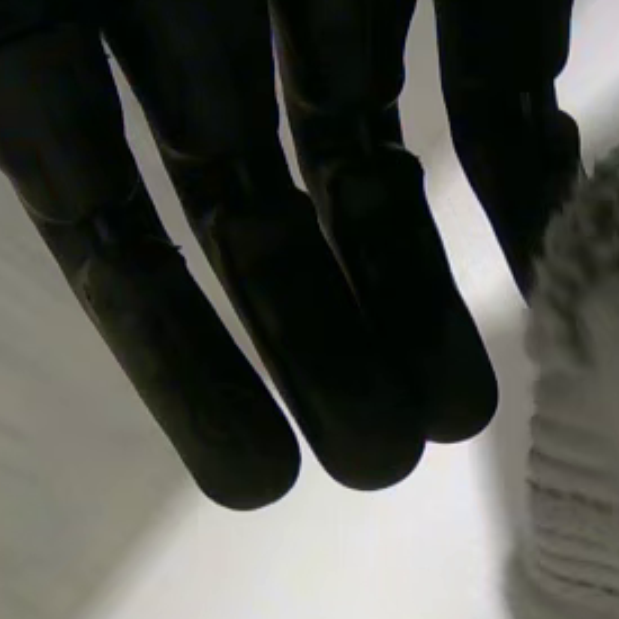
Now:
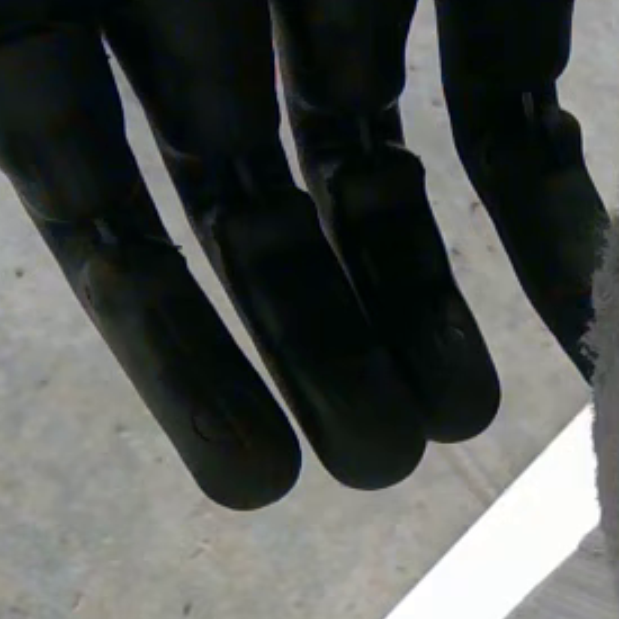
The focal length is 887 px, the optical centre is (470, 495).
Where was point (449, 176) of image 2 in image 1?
hidden
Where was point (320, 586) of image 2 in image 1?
[73, 530]
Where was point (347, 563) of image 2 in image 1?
[98, 505]
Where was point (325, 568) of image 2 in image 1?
[75, 512]
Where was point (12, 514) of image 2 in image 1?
out of view
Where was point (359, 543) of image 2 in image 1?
[107, 484]
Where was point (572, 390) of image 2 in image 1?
hidden
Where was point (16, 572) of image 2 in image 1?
out of view
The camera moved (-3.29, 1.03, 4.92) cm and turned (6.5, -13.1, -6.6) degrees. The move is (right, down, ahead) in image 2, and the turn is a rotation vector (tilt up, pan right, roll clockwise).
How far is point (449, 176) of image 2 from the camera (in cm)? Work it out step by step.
Match in image 1: hidden, so can't triangulate
Depth by eye ≈ 62.9 cm
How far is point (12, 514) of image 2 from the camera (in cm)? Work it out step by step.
Match in image 1: out of view, so can't triangulate
Depth by eye ≈ 52.0 cm
